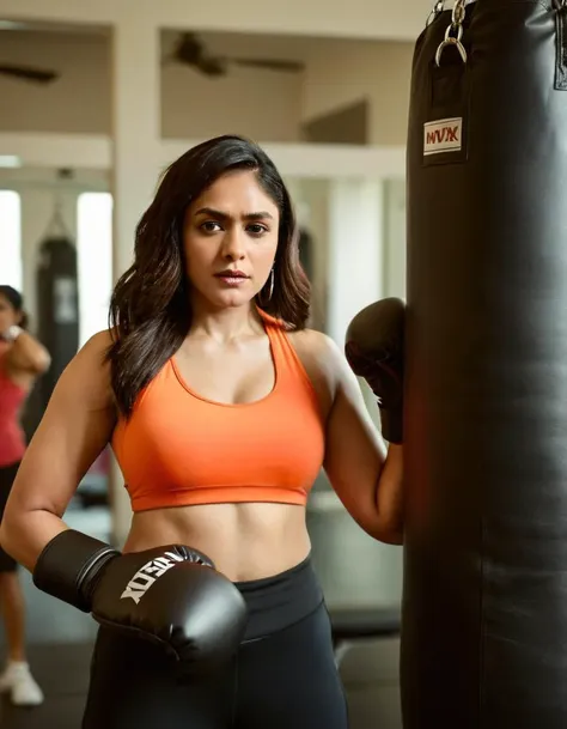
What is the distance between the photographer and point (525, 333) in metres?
1.19

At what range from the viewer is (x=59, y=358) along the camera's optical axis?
5.23 meters

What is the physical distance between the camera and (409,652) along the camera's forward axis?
1360 mm

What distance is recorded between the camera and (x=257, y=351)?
1.51 m

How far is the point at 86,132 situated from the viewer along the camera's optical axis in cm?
601

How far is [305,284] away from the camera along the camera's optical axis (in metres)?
1.60

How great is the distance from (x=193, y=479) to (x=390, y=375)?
1.14 feet

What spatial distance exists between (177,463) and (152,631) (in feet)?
0.81

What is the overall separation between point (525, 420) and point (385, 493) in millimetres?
355

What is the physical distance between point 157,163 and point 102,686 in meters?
2.66

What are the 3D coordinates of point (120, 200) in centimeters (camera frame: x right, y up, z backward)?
(-62, 62, -369)

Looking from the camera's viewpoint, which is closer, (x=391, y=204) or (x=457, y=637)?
(x=457, y=637)

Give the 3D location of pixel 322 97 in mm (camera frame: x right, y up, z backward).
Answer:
(243, 1670, -6062)

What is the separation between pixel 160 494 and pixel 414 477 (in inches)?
14.3

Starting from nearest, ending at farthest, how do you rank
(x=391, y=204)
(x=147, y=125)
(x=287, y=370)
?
(x=287, y=370), (x=147, y=125), (x=391, y=204)

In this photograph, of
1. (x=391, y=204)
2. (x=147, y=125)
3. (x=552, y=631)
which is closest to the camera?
(x=552, y=631)

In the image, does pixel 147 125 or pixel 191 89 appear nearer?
pixel 147 125

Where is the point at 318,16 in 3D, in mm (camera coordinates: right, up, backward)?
(139, 1367, -3805)

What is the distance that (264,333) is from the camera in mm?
1543

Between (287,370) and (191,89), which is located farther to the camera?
(191,89)

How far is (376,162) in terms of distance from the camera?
3961 mm

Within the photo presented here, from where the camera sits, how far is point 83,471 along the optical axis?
1.46m

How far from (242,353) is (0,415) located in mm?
1882
